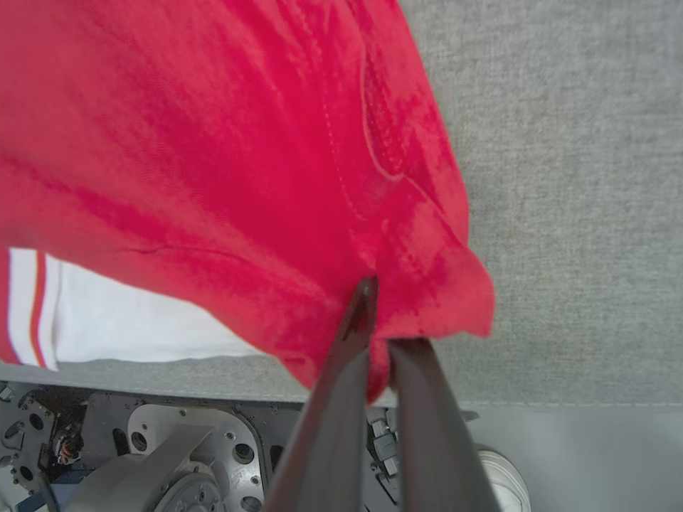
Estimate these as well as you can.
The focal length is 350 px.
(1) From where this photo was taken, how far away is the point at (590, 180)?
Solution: 96 millimeters
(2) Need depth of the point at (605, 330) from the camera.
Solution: 108 millimeters
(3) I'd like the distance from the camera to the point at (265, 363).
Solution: 143 millimeters
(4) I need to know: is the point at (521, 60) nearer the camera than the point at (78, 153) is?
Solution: yes
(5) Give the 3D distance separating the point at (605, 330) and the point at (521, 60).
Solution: 89 millimeters
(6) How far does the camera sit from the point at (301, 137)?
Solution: 102 millimeters
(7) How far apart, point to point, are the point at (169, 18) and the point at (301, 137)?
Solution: 49 millimeters
